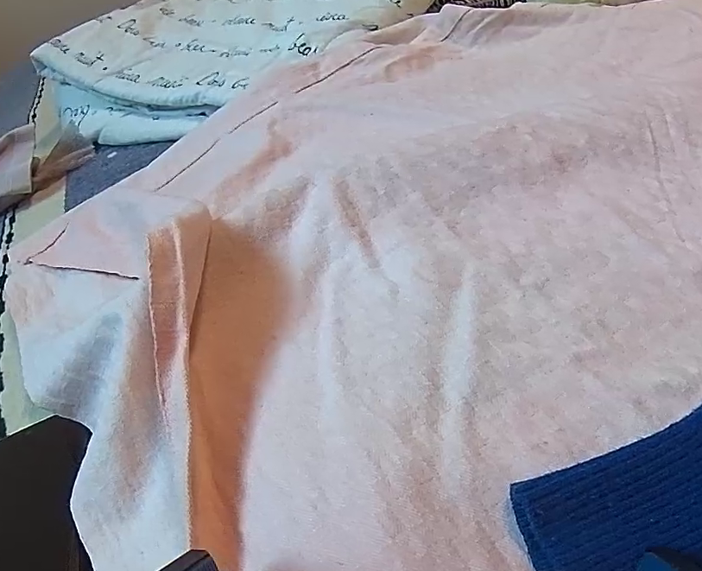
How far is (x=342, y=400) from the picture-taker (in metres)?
0.189

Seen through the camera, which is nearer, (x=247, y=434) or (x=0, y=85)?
(x=247, y=434)

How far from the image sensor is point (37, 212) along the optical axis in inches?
19.22

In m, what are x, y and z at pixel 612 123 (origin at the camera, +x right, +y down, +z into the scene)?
(0.122, -0.082, 0.288)

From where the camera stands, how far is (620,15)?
471 mm

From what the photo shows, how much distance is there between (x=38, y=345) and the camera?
0.926ft

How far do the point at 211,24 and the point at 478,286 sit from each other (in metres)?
0.548

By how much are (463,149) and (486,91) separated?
0.464ft

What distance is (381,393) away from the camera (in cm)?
18.8

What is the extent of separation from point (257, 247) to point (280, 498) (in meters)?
0.114

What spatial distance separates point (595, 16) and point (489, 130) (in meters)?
0.277

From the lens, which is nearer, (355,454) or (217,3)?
(355,454)

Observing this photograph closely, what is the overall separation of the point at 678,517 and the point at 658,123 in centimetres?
21.6

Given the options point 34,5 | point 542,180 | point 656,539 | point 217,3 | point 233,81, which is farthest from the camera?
point 34,5

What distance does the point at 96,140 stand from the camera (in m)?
0.575

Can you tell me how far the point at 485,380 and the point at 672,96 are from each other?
21.9 cm

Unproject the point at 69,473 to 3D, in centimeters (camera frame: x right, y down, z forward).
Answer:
(-11.4, 7.0, 23.4)

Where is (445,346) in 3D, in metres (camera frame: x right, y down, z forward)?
(0.029, 0.019, 0.199)

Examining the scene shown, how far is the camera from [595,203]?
0.817 feet

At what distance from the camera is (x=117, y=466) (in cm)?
20.9

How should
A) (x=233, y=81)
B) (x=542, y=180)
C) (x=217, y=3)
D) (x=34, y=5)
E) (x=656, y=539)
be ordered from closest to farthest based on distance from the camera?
(x=656, y=539) → (x=542, y=180) → (x=233, y=81) → (x=217, y=3) → (x=34, y=5)

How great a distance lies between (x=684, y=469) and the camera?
0.145 metres
